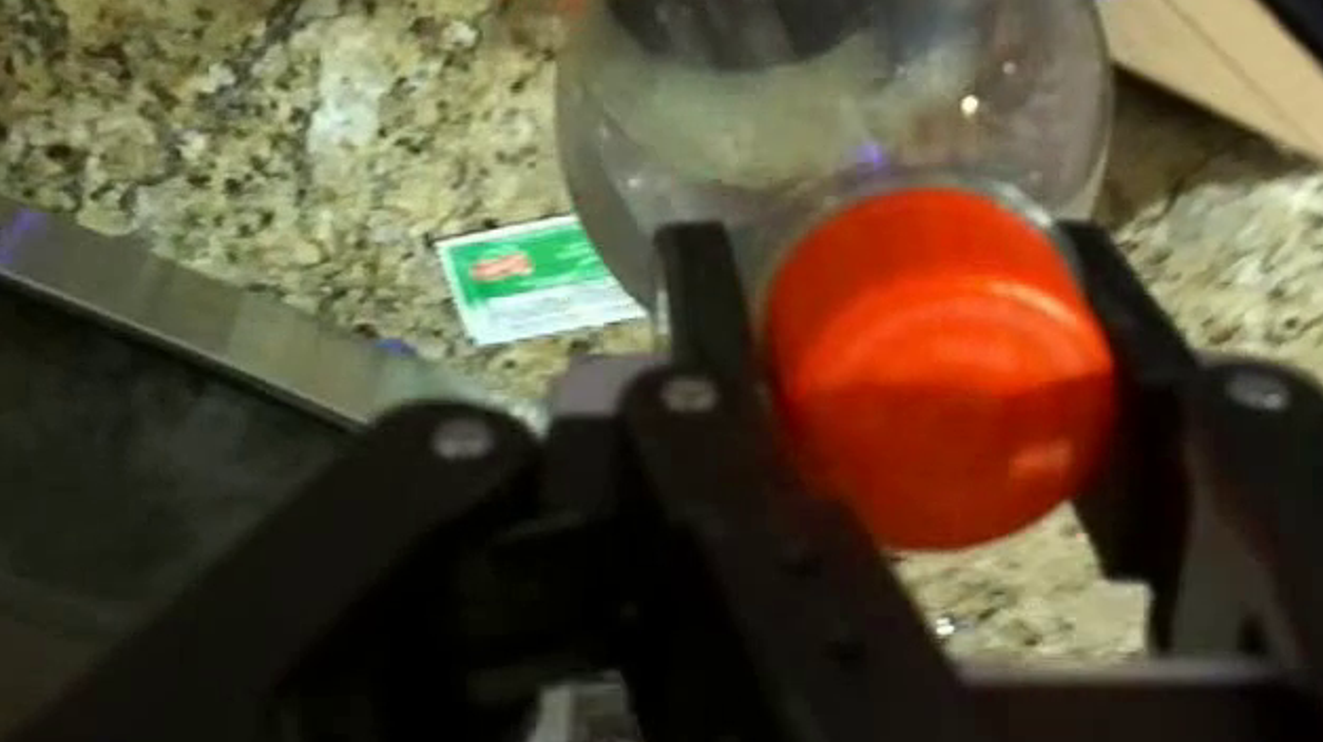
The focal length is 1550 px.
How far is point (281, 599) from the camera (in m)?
0.10
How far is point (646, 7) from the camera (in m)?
0.20
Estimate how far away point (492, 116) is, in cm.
52.4
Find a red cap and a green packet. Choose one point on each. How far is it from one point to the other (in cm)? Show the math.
Red cap: at (935, 344), depth ≈ 13.5 cm
Green packet: at (524, 270), depth ≈ 54.5 cm
Difference across the image ≈ 6.2 cm
Depth difference = 54.5 − 13.5 = 41.0 cm
Total distance = √(difference across the image² + depth difference²) = √(6.2² + 41.0²) = 41.5 cm
